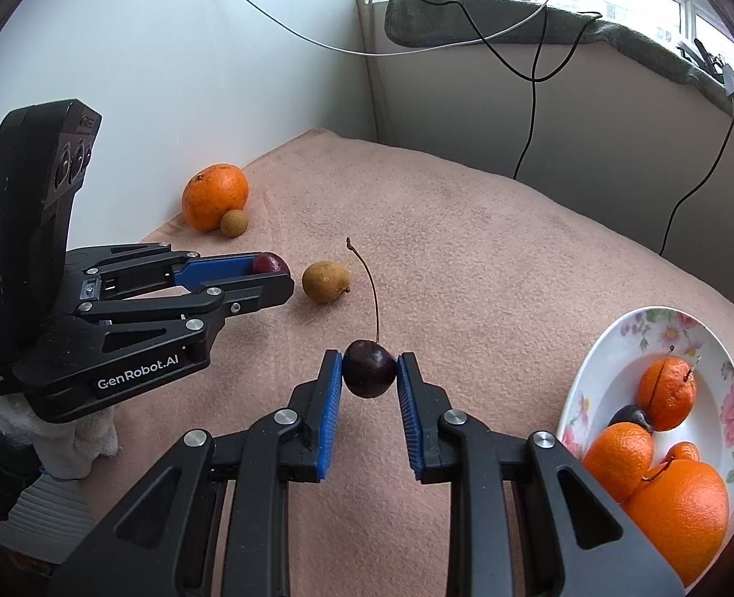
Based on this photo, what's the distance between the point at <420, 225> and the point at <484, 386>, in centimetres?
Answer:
Close to 13.1 centimetres.
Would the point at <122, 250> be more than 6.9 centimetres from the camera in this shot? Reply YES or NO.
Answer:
YES
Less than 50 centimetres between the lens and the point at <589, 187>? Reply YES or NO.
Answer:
YES
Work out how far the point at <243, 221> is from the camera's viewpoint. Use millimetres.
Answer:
I'd say 247 millimetres.
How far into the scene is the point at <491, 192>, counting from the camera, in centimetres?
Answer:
Its depth is about 23.5 centimetres.
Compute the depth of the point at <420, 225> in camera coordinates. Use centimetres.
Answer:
That's 22.2 centimetres.
